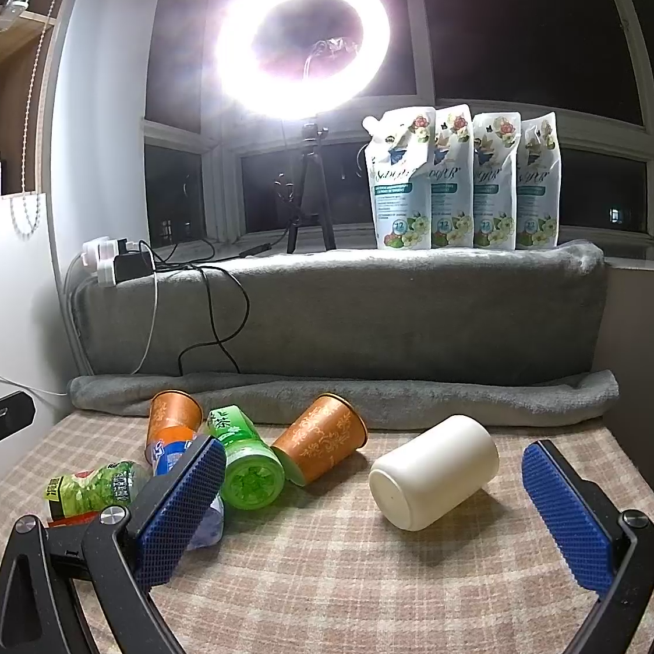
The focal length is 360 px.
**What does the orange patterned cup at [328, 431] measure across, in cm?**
5.9 centimetres.

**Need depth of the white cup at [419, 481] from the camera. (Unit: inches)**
10.0 inches.

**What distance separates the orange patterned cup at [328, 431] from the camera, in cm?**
34.0 centimetres.

